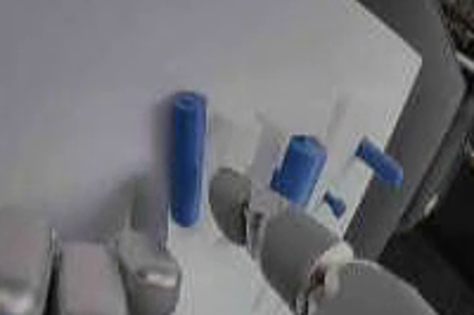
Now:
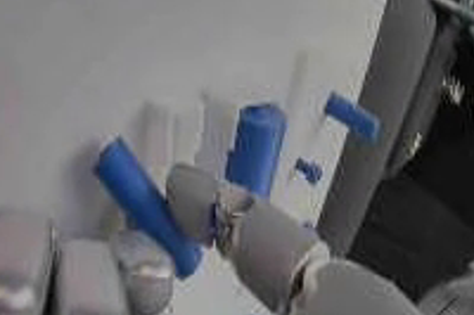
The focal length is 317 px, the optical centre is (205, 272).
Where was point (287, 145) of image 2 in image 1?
[323, 176]
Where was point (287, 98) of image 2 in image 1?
[327, 135]
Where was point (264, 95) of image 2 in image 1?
[309, 129]
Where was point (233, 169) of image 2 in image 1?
[278, 184]
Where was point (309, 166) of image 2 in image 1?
[335, 200]
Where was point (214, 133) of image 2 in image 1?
[265, 151]
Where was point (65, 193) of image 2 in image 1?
[135, 171]
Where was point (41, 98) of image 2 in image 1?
[134, 83]
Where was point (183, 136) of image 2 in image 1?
[238, 147]
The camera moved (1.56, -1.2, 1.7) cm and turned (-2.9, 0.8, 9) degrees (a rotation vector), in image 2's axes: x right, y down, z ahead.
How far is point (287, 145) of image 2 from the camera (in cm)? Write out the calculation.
Match in image 1: (323, 176)
Lens distortion: too large to triangulate
Depth by eye ≈ 21.1 cm
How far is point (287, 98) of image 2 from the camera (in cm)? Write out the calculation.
Match in image 1: (327, 135)
Lens distortion: too large to triangulate
Depth by eye ≈ 18.8 cm
